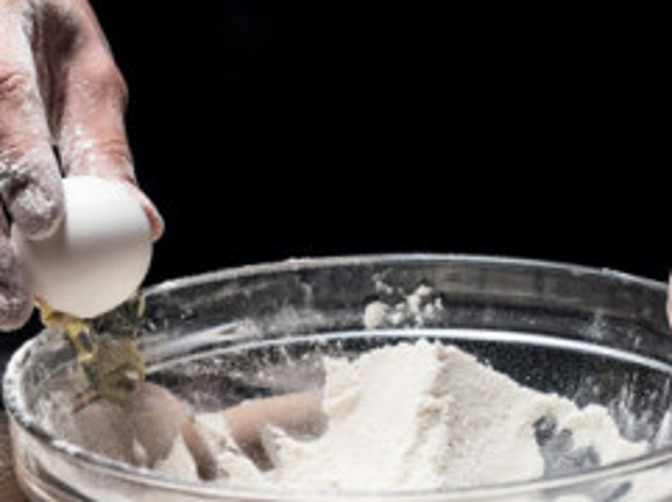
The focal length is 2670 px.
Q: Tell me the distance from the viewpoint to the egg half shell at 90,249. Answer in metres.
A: Approximately 0.830 metres.
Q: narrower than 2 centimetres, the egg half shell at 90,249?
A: no
